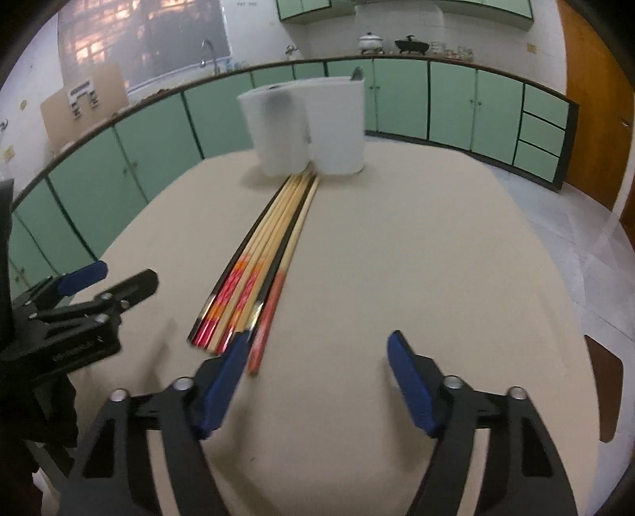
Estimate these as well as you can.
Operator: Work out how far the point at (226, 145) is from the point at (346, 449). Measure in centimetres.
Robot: 163.0 centimetres.
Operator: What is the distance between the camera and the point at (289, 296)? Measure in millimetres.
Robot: 172 millimetres.
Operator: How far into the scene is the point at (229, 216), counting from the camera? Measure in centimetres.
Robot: 25.9 centimetres.
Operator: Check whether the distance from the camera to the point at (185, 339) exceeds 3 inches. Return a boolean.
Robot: True
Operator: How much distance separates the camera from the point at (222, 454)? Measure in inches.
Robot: 3.9 inches.
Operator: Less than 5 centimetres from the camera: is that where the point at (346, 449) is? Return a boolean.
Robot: False
